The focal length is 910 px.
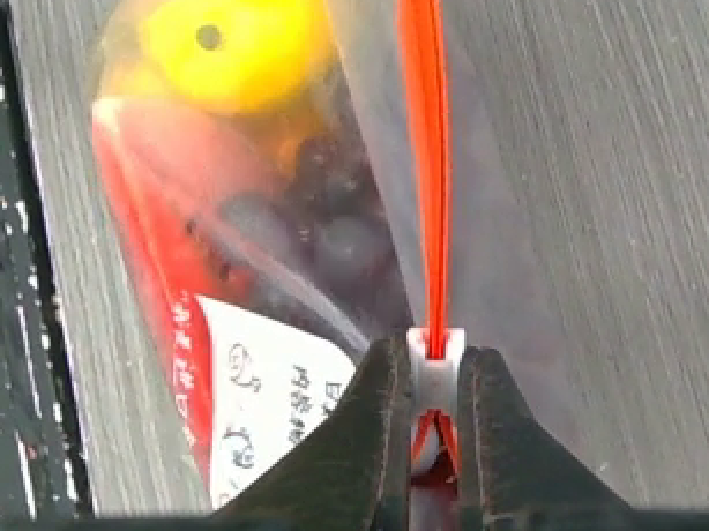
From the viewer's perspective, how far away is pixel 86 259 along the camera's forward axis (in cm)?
40.9

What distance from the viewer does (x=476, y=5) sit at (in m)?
0.411

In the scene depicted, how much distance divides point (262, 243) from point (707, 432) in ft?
0.795

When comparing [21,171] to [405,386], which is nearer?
[405,386]

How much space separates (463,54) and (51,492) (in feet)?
0.855

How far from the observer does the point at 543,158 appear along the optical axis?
40.0 centimetres

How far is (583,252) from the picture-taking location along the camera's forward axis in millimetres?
394

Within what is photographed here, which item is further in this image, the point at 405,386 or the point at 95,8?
the point at 95,8

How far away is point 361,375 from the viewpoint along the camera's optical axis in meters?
0.127

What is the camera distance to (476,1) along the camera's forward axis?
41.1 centimetres

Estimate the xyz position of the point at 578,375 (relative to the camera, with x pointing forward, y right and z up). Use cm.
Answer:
(38.7, 9.7, -4.8)

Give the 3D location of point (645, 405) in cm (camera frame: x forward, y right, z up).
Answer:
(38.4, 12.6, -6.1)

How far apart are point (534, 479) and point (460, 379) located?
0.042 m

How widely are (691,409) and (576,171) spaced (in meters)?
0.116

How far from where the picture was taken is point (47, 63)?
422mm

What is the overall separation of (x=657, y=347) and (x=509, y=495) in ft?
1.069

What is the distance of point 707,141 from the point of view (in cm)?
39.6

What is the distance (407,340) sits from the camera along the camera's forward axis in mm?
146

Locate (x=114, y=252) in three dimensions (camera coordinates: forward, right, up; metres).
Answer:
(0.409, -0.104, 0.006)

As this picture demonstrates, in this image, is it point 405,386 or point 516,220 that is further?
point 516,220

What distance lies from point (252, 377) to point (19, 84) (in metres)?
0.265
